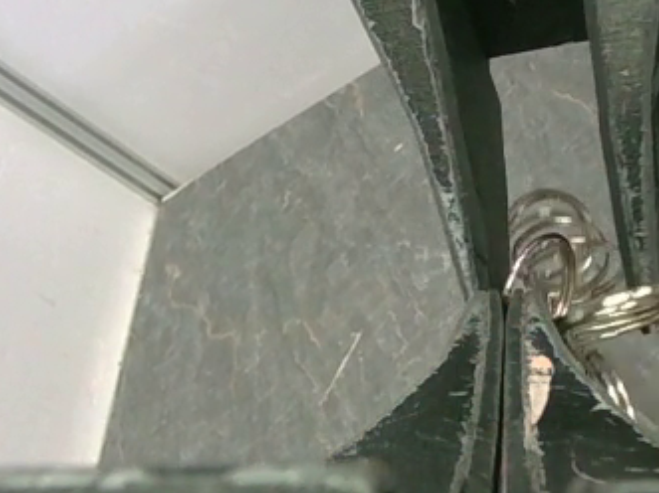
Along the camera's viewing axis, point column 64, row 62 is 104.1 cm out.
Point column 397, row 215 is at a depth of 78.9 cm.
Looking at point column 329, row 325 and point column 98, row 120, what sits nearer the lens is point column 329, row 325.
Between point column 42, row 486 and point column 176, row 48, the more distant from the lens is point column 176, row 48.
